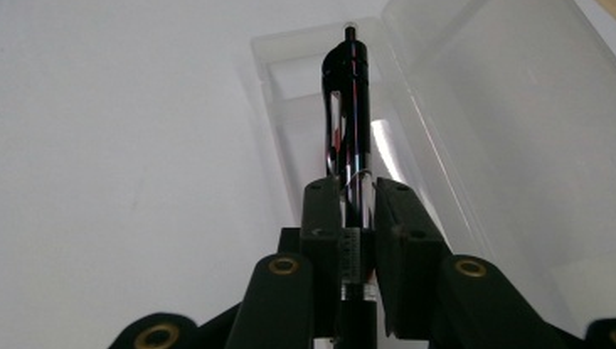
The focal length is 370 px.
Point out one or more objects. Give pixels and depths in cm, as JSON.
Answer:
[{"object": "black pen", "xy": [345, 105], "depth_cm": 11.5}]

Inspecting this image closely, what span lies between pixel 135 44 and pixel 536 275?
0.236 metres

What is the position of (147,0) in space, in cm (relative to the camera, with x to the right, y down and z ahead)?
(-9.9, -10.7, 22.9)

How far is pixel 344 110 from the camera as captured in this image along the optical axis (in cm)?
11.5

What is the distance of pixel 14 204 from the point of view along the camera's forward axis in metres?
0.176

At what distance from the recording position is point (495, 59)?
0.144m

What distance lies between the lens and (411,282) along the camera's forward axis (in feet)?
0.235

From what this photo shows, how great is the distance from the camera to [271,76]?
20.7 centimetres

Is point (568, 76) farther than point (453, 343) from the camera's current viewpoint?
Yes

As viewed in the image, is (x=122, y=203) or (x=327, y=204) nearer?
(x=327, y=204)

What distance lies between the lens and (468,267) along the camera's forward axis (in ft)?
0.227

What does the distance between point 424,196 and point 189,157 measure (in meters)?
0.120

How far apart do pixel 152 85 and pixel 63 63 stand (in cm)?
5.4

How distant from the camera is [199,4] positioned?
0.228 meters

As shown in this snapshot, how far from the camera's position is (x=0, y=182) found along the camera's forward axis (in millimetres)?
180

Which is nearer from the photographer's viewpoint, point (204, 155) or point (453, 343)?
point (453, 343)

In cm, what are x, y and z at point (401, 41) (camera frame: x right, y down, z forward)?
(4.8, -6.9, 18.8)

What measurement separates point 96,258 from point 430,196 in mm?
158
